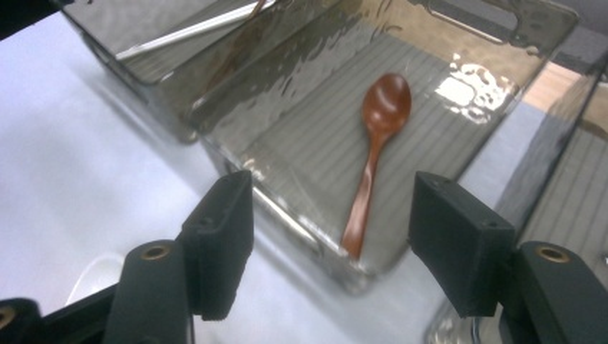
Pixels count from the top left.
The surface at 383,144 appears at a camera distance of twenty-six centimetres.
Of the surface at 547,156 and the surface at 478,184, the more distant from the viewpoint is the surface at 478,184.
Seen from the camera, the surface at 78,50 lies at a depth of thirty-four centimetres.
